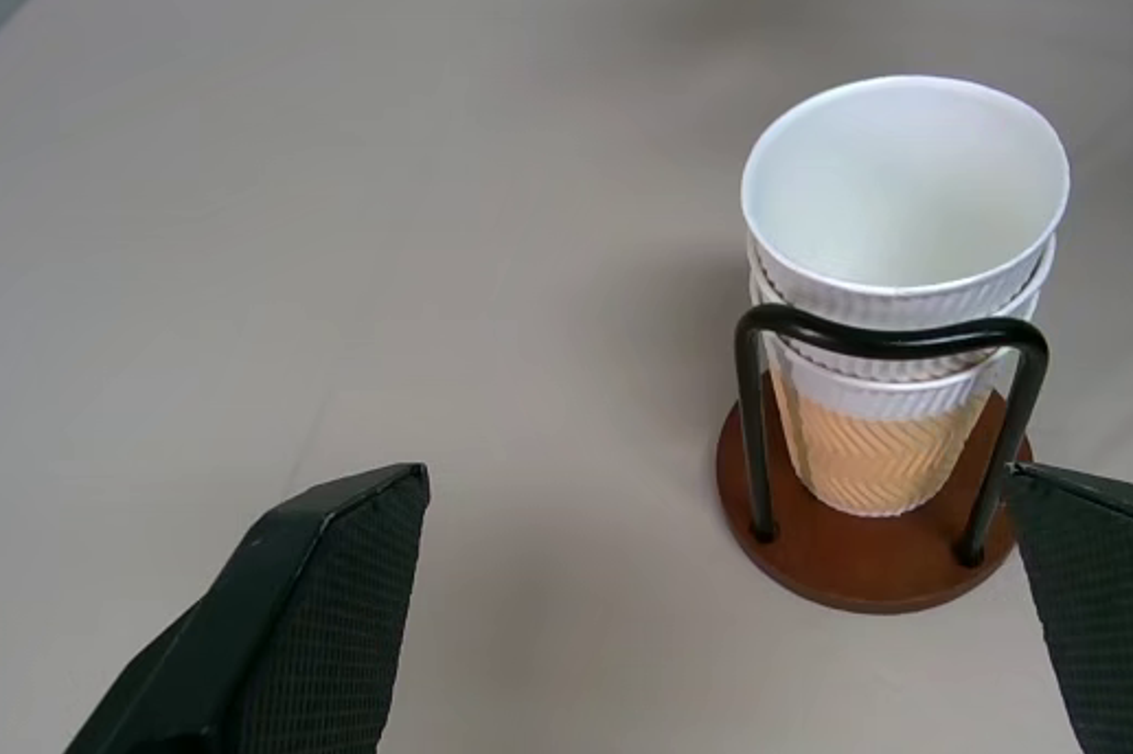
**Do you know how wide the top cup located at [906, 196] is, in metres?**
0.073m

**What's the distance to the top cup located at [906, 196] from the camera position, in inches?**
9.3in

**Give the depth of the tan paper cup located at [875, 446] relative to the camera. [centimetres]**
23.0cm

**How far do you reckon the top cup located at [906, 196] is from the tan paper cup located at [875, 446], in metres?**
0.070m

